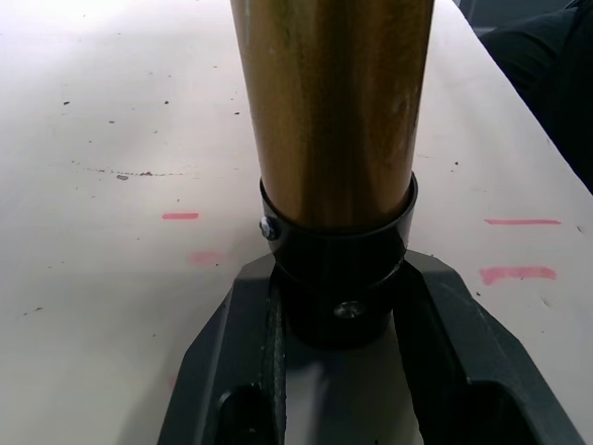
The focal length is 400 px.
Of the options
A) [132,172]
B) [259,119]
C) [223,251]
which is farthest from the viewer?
[132,172]

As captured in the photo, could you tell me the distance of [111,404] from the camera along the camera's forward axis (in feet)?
0.274

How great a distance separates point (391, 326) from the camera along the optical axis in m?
0.096

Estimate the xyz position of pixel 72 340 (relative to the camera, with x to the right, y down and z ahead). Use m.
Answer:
(-0.053, 0.028, 0.093)

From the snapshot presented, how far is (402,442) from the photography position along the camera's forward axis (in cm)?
8.0

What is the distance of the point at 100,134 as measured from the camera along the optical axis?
0.509ft

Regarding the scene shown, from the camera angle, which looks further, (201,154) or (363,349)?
(201,154)

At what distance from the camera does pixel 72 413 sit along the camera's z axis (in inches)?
3.24

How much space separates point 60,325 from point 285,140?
3.02 inches

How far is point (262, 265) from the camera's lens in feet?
0.278

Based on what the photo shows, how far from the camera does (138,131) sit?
15.6 centimetres

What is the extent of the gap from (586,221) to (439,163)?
4.8 cm

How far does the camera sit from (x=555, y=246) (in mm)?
112

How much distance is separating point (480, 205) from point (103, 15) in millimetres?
242

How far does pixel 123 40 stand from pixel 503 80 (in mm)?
196

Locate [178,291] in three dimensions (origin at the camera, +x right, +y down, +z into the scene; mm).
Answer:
(-31, 18, 103)

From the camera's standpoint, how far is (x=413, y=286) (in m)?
0.077

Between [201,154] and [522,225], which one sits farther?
[201,154]

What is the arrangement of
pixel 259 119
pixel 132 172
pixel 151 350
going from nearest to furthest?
pixel 259 119
pixel 151 350
pixel 132 172

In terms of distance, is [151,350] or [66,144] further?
[66,144]

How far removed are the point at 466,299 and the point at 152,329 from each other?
71 millimetres

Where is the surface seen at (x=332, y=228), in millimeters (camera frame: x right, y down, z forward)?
(6, 1, 66)

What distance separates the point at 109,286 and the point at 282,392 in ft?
0.190
